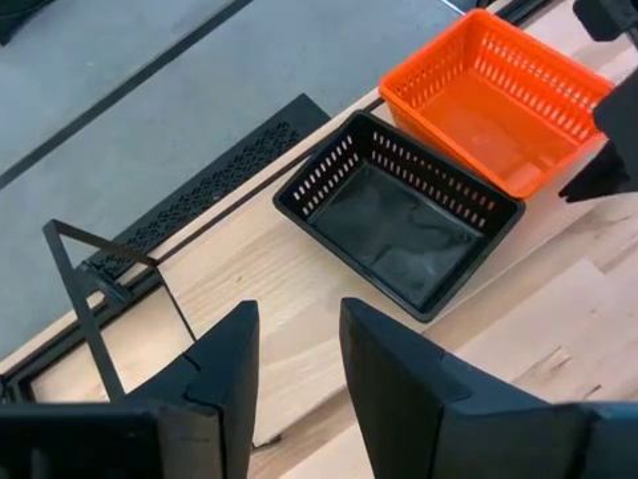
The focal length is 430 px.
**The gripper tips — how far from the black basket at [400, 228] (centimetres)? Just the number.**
30.0

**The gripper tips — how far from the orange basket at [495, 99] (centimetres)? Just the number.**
40.1

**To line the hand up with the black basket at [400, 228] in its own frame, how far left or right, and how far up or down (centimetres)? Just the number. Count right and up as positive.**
(11.6, -6.3)

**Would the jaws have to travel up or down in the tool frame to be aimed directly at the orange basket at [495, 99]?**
up

